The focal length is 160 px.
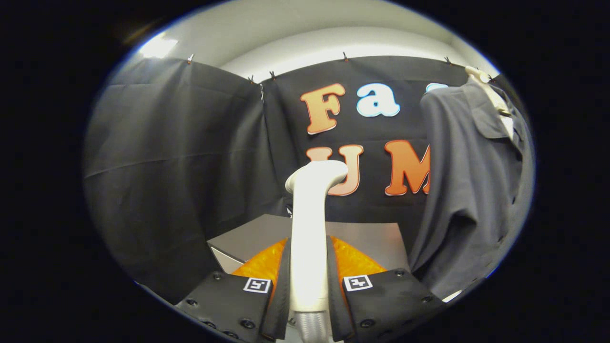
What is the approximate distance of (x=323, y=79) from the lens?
83.6 cm

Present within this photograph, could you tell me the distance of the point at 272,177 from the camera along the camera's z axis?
1.072m

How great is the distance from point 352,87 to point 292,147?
2.016ft

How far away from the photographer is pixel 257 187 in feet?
3.109

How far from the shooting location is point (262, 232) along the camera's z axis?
47.0cm

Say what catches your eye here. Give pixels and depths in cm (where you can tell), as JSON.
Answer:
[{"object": "grey table", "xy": [371, 240], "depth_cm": 37.2}, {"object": "hanger", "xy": [491, 93]}, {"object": "grey shirt", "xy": [471, 190]}, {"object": "steamer", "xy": [310, 228], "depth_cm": 12.4}, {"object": "ribbed hose", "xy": [312, 328]}]

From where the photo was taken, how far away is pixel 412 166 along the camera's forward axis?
695 mm

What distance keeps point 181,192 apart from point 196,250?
0.334 meters

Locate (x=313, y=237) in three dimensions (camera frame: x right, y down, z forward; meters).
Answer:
(0.003, 0.056, 0.118)

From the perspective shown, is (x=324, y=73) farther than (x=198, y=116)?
Yes

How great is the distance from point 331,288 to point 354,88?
101.4 centimetres

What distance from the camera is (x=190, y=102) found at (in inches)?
19.87

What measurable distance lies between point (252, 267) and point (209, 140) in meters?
0.783

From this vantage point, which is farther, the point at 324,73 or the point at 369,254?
the point at 324,73

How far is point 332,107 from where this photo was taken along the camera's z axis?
0.849 m

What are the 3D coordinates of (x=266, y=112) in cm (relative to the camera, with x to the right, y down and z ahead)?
(-31.7, -56.1, 103.8)

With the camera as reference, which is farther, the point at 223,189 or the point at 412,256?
the point at 223,189

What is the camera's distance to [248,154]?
892mm
